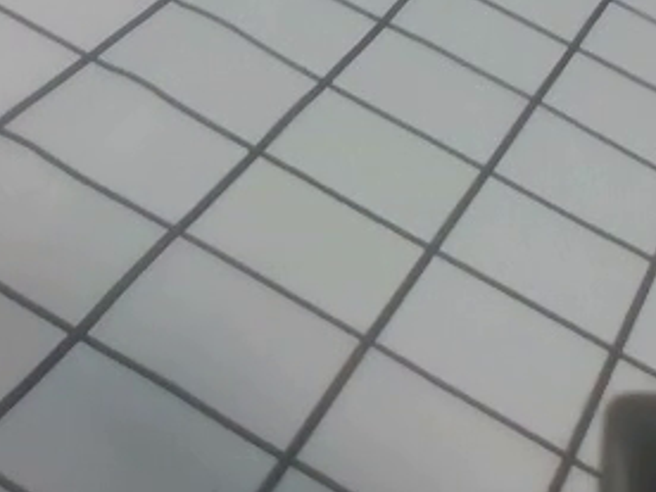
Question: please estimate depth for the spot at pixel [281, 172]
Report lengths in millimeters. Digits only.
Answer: 345

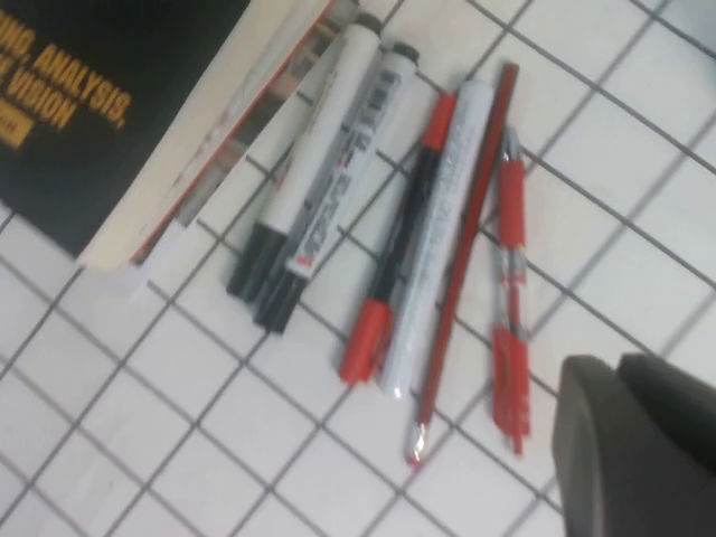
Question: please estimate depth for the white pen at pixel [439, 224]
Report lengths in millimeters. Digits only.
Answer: 304

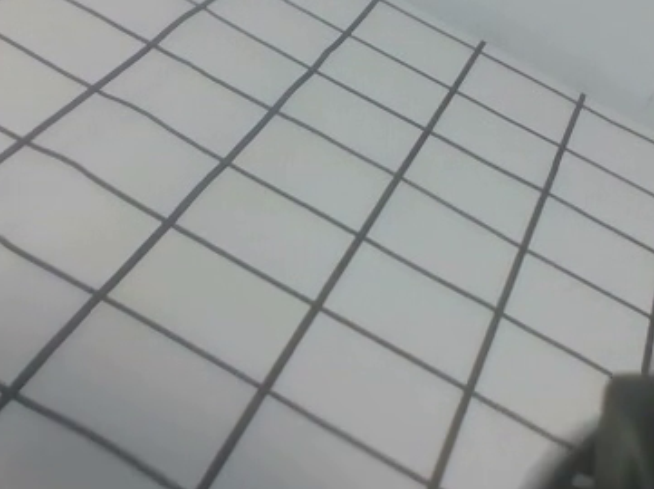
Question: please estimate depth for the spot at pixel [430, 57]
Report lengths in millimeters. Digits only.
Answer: 455

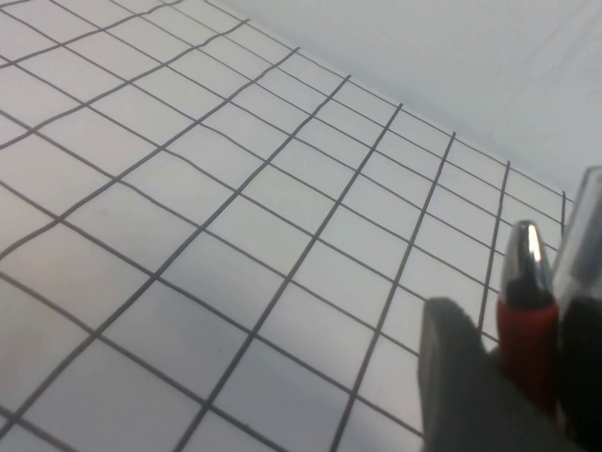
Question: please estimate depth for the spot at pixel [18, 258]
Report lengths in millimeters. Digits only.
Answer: 229

